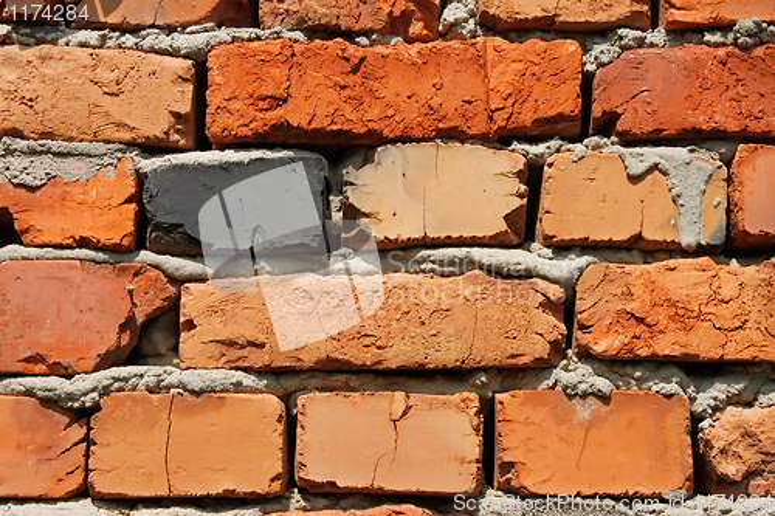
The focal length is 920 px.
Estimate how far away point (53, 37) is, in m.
0.62
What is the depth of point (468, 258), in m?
0.60
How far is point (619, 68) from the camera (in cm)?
61.0
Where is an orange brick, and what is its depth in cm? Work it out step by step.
Location: (385, 333)
Edge pixels: (183, 330), (561, 321)
Apparent size = √((561 − 183)² + (330 − 321)²) = 378 px
Actual size ≈ 24.4 cm
Depth = focal length × actual size / apparent size = 920 × 24.4 / 378 = 59.4 cm
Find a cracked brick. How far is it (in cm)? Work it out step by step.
Location: (592, 443)
Edge pixels: (496, 442), (690, 447)
Apparent size = √((690 − 496)² + (447 − 442)²) = 194 px
Actual size ≈ 12.4 cm
Depth = focal length × actual size / apparent size = 920 × 12.4 / 194 = 58.8 cm
